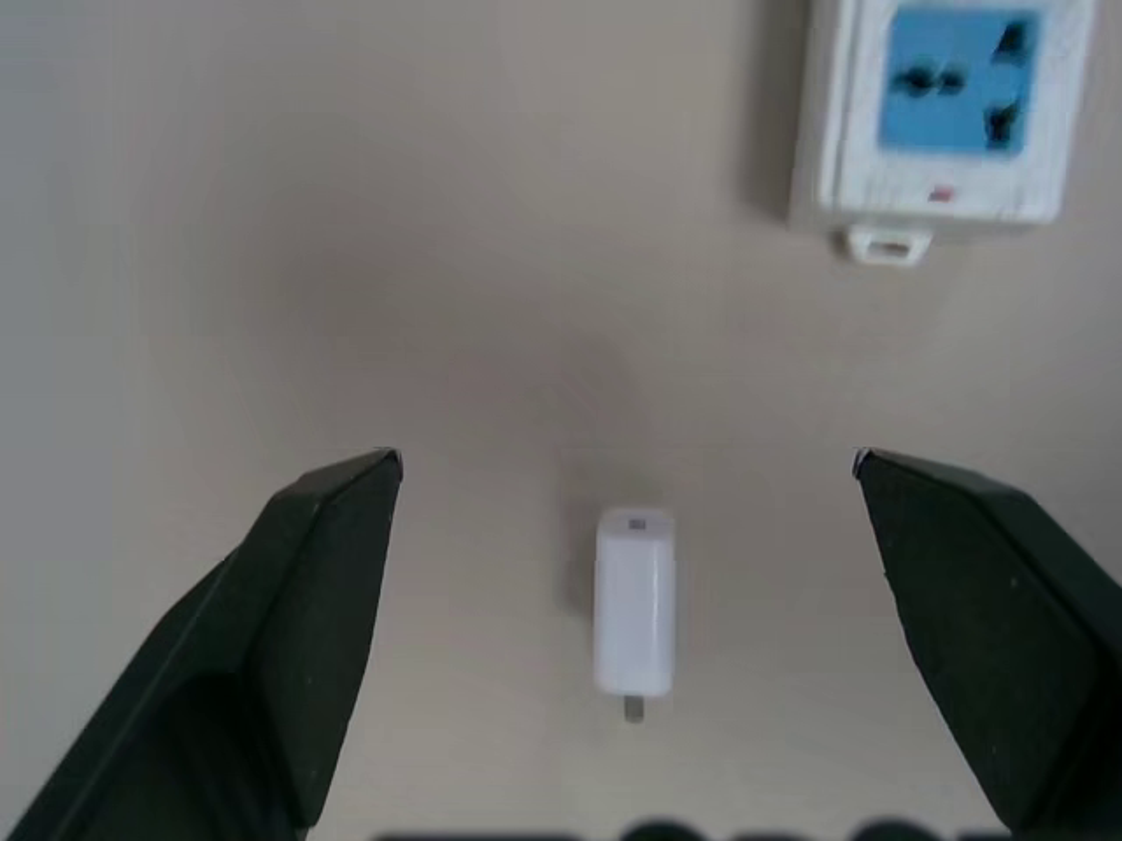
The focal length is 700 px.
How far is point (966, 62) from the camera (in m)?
0.153
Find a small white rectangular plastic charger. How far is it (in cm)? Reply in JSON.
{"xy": [635, 598], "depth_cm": 18.3}
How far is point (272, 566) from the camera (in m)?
0.066
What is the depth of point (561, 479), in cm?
21.3
